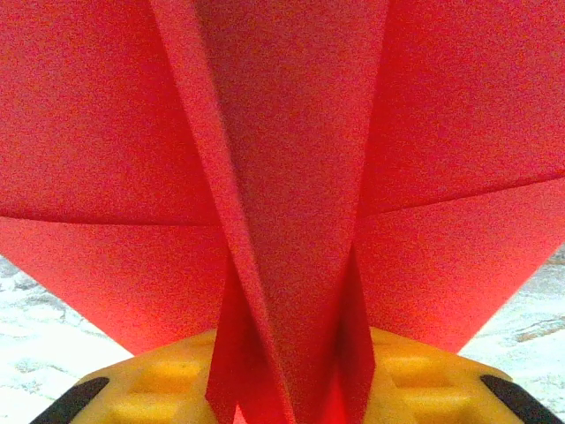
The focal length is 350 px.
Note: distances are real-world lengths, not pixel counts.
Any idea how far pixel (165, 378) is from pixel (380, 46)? 8.0 centimeters
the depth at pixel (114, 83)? 7.0 centimeters
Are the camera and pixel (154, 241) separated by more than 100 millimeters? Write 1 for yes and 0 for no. 0
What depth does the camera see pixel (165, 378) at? 7.1 centimeters
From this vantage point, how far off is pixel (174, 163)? 7.4 centimeters
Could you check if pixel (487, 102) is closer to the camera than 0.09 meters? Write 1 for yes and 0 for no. 1
